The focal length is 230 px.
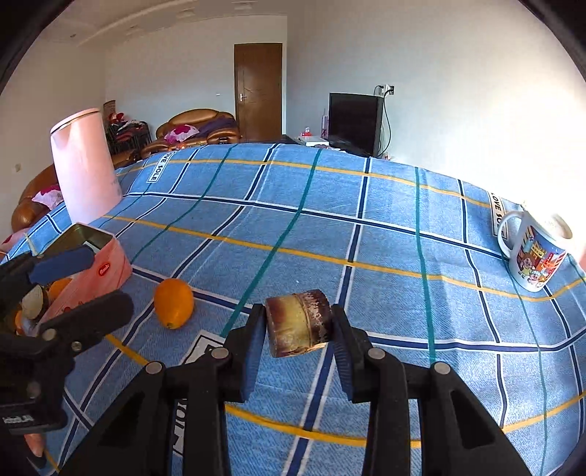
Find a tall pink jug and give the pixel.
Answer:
[84,168]

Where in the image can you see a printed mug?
(535, 253)

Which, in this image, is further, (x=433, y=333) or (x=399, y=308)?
(x=399, y=308)

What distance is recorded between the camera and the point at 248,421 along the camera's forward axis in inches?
4.17

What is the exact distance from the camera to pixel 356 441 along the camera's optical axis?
93 mm

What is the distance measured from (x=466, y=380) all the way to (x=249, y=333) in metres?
0.159

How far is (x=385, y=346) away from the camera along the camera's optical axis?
14.5cm

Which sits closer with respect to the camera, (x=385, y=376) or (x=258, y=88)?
(x=385, y=376)

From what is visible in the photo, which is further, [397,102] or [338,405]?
[397,102]

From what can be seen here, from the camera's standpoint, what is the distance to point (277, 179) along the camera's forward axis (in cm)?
31.4

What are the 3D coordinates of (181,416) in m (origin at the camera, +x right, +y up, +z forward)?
(-0.077, -0.111, 0.107)

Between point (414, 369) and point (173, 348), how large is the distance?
0.518ft

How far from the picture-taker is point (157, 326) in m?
0.153

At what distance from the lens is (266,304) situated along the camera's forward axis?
4.41 inches

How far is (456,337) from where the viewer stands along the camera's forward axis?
140 mm

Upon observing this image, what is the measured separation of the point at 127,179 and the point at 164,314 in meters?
0.447

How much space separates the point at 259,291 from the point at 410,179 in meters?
0.259

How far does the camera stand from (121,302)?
80 millimetres

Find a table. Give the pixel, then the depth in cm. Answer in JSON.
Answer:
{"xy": [366, 227], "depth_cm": 26.4}

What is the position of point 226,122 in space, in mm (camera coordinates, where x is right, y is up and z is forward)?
(-1076, 2013, 2971)
